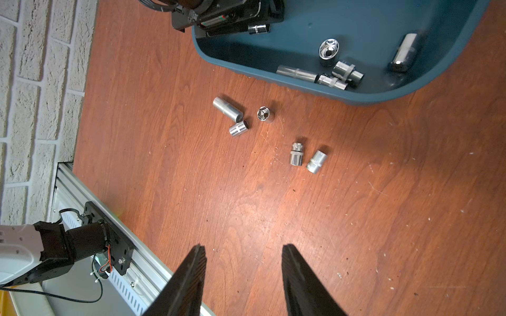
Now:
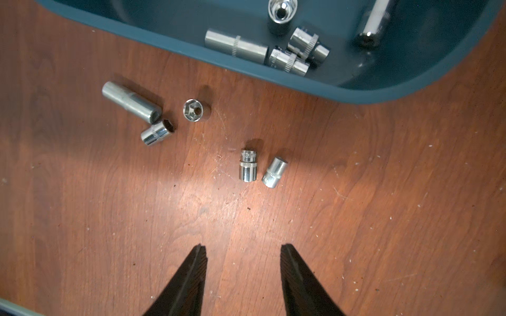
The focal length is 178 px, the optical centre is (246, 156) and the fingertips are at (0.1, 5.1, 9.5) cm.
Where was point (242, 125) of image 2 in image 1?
[295, 127]
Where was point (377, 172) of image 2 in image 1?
[412, 172]
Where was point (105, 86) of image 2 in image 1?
[215, 99]
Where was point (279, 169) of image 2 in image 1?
[320, 158]
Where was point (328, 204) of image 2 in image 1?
[363, 196]
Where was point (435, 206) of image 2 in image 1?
[483, 214]
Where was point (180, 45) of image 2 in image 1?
[261, 72]
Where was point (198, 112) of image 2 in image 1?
[266, 116]
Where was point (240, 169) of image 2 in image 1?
[290, 156]
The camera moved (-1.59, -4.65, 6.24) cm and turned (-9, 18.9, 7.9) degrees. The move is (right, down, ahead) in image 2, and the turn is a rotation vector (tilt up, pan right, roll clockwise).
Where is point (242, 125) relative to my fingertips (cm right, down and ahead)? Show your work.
In image 1: (295, 127)
Lens distortion: small
With the camera's turn undone = (295, 127) rotated by (9, -18.9, -7.9) degrees = (229, 96)
Shift in y = 96 − 125 = -29 px
Pixels from centre = 96 − 156 = -60 px
Depth = (focal length × move down − pixels from centre × move ahead) / shift = (178 × (-4.65) − (-60) × 6.24) / (-29) = (-827.7 − (-374.4)) / (-29) = -453.3 / (-29) = 15.6 cm
Right of the camera = (x − centre x) × depth / focal length = (242 − 246) × 15.6 / 178 = -0.4 cm
Down from the camera = (y − centre y) × depth / focal length = (125 − 156) × 15.6 / 178 = -2.7 cm
Offset = (right, down, depth) − fingertips = (-0.4, -2.7, 15.6) − (0.1, 5.1, 9.5) = (-0.5, -7.8, 6.1) cm
Between the fingers? no
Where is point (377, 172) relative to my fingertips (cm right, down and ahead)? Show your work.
In image 1: (412, 172)
Lens distortion: small
With the camera's turn undone = (412, 172) rotated by (9, -18.9, -7.9) degrees = (325, 128)
Shift in x = 325 − 377 = -52 px
Pixels from centre = 325 − 246 = 79 px
Depth = (focal length × move right − pixels from centre × move ahead) / shift = (178 × (-1.59) − 79 × 6.24) / (-52) = (-283.02 − 492.96) / (-52) = -775.98 / (-52) = 14.9 cm
Right of the camera = (x − centre x) × depth / focal length = (377 − 246) × 14.9 / 178 = 11.0 cm
Down from the camera = (y − centre y) × depth / focal length = (172 − 156) × 14.9 / 178 = 1.3 cm
Offset = (right, down, depth) − fingertips = (11.0, 1.3, 14.9) − (0.1, 5.1, 9.5) = (10.9, -3.8, 5.4) cm
Between the fingers? no
